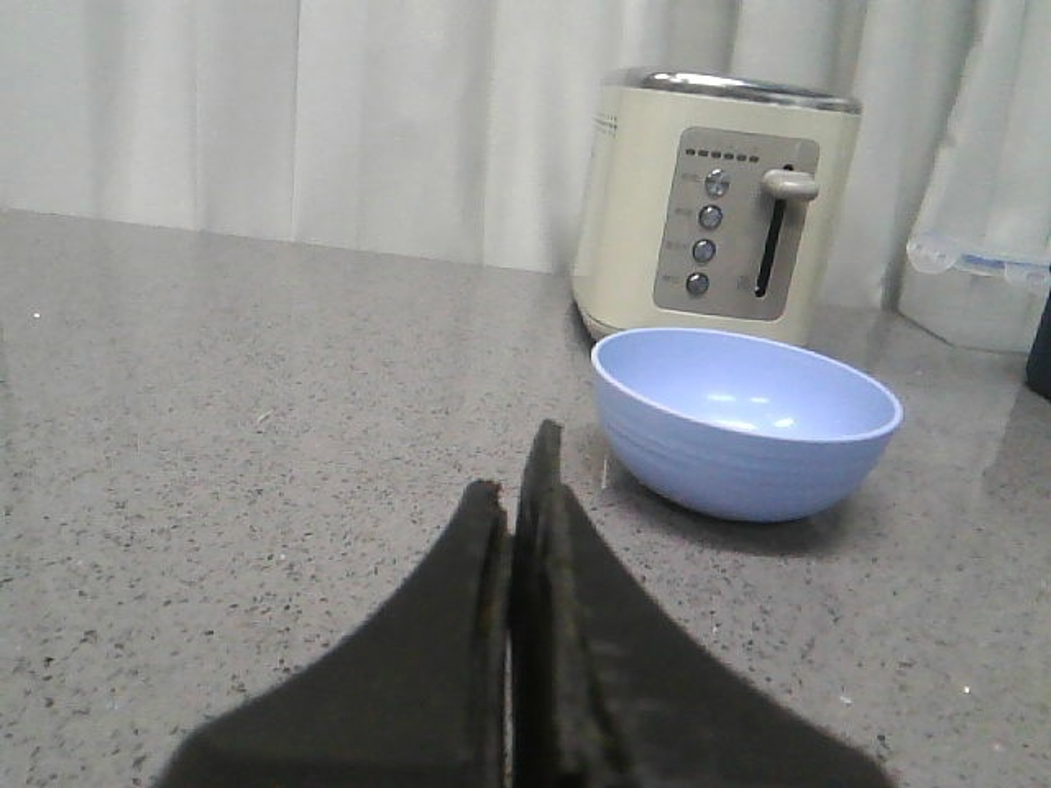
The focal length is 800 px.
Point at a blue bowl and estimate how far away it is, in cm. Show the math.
Position in the image: (706, 426)
Edge pixels: (596, 401), (880, 453)
Size in pixels = sqrt((880 - 596)^2 + (453 - 401)^2) = 289 px
Actual size ≈ 11.3 cm
Depth = focal length * actual size / size in pixels = 800 * 11.3 / 289 = 31.3 cm
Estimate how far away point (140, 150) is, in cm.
73.7
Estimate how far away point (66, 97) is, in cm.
72.2
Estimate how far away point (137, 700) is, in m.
0.22
